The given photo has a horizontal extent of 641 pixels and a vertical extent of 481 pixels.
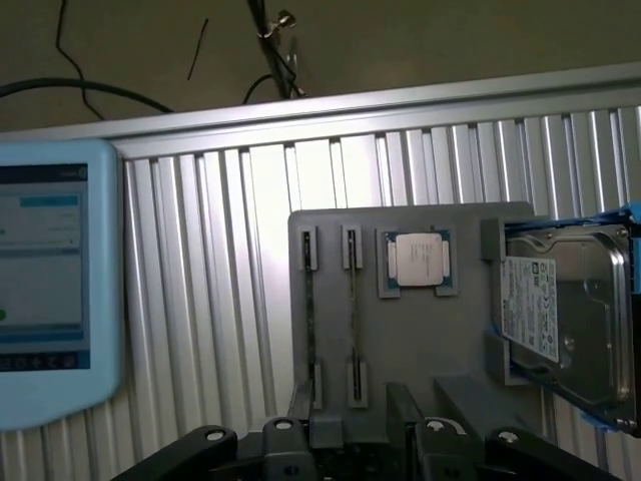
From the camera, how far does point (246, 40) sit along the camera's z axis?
48.34 inches

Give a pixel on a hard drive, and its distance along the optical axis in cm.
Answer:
(560, 321), 22.9 cm

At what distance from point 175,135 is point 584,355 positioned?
341mm

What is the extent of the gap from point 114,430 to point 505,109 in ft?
1.45

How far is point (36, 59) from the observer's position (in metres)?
1.25

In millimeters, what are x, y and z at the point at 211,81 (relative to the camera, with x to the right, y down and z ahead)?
(-337, -511, 1225)

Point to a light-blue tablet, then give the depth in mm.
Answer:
[49,290], 313 mm

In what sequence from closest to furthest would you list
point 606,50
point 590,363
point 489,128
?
point 590,363
point 489,128
point 606,50

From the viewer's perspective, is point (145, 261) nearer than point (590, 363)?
No

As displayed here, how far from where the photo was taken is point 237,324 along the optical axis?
34.3 centimetres

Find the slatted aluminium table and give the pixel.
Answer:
[221,300]

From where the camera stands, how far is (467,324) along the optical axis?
0.33m

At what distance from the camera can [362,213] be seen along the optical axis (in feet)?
1.09

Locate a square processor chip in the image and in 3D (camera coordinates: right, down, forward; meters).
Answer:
[419, 260], at (0.080, 0.012, 0.318)

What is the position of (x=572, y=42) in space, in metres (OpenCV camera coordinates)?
(0.772, -0.619, 1.190)

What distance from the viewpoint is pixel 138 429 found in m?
0.34

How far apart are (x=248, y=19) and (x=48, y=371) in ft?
4.03

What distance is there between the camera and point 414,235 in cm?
31.8

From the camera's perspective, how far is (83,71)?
1.25 metres

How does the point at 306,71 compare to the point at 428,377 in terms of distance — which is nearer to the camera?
the point at 428,377

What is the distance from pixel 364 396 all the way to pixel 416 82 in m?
1.11
